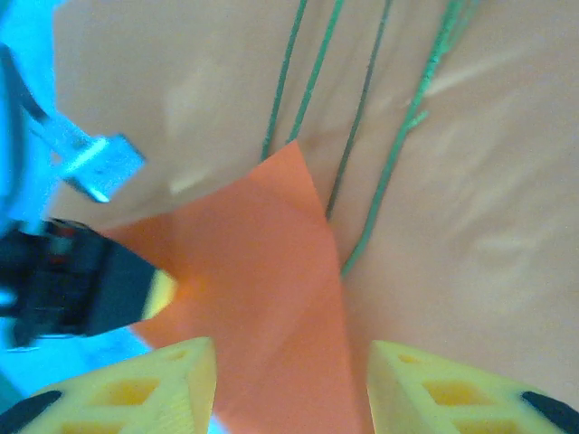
Depth of the point at 394,25 from the viewer?
Answer: 24.1 cm.
Please tell me whether the point at 561,308 or the point at 295,145 is farther from the camera.
Answer: The point at 295,145.
Straight-line distance, the point at 561,308 to the point at 387,45?
Answer: 19.0 cm.
If I drew a straight line from the point at 387,148 to the point at 295,145, how long would it be?
Answer: 6.5 cm.
Which one is farther, camera-wise: the point at 500,299 or the point at 387,45?
Answer: The point at 387,45.
